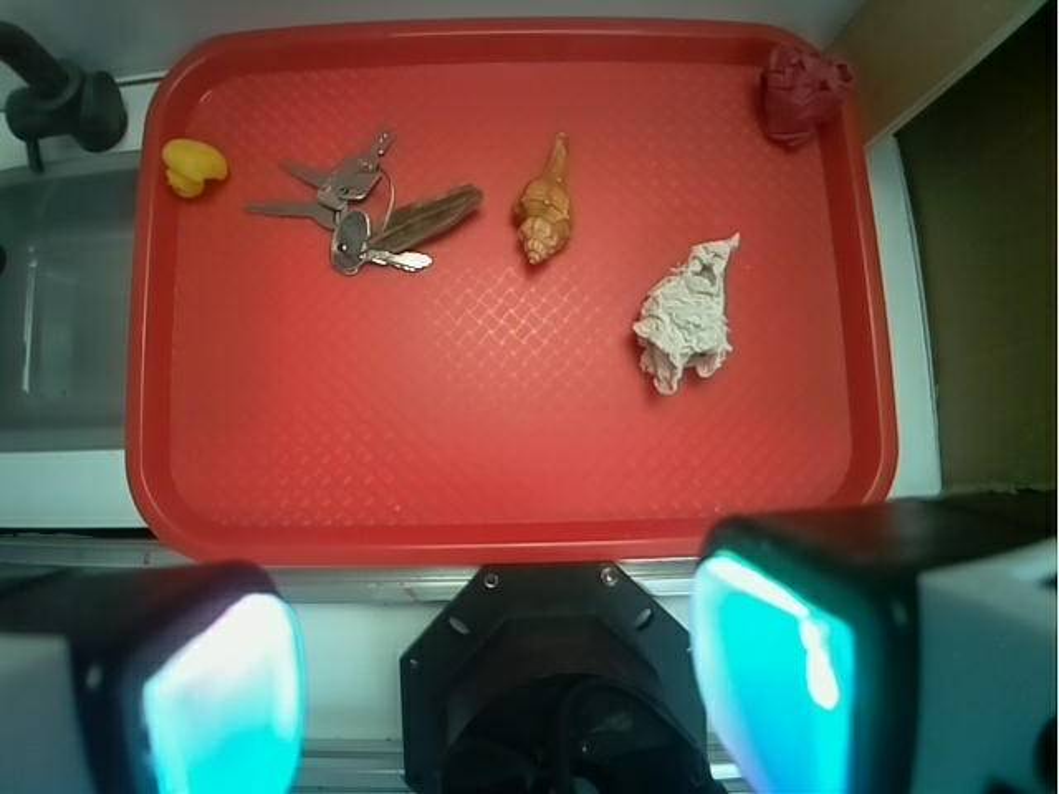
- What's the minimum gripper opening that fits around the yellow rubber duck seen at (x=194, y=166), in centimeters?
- That'd be about 3.3 centimeters.
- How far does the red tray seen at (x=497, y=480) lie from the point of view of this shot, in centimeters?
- It's 29.1 centimeters away.
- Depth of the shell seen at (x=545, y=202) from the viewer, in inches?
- About 10.9 inches from the camera.
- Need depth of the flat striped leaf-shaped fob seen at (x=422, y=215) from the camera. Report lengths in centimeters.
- Looks like 29.6 centimeters.
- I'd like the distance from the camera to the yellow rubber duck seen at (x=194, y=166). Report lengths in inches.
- I'd say 11.1 inches.
